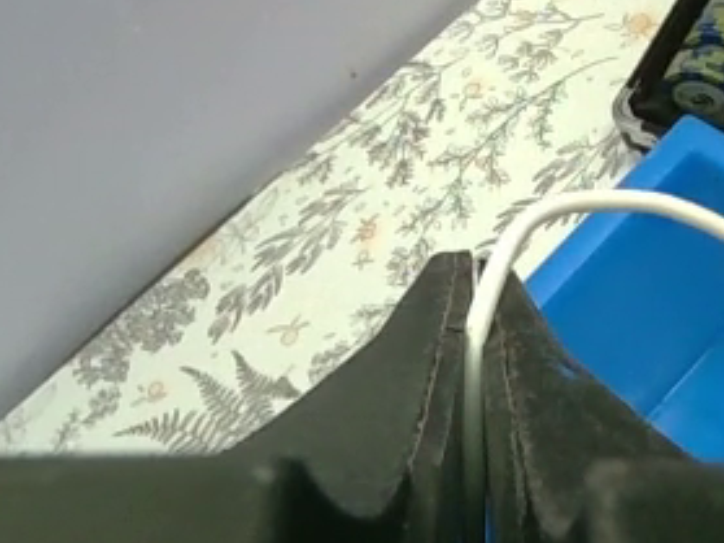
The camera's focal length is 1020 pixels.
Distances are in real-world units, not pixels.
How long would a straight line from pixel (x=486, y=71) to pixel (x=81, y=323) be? 9.8 in
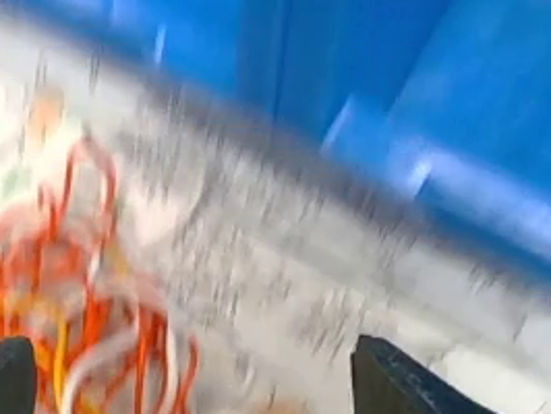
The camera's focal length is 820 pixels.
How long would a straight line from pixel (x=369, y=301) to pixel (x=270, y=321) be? 1.2 in
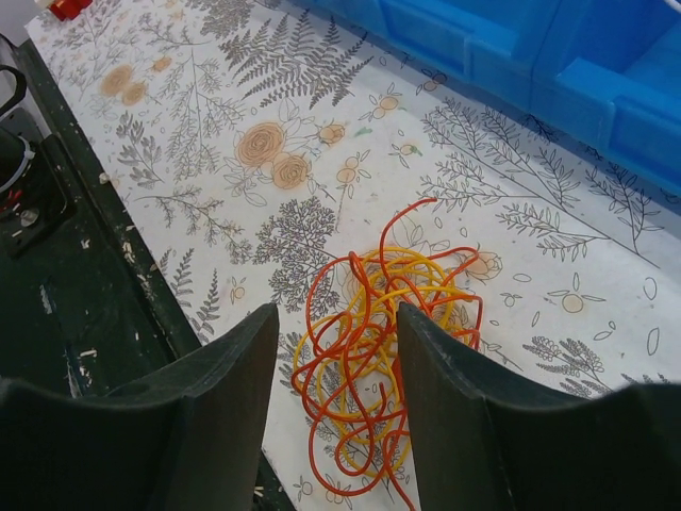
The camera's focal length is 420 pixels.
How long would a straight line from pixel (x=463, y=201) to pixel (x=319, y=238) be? 3.5 in
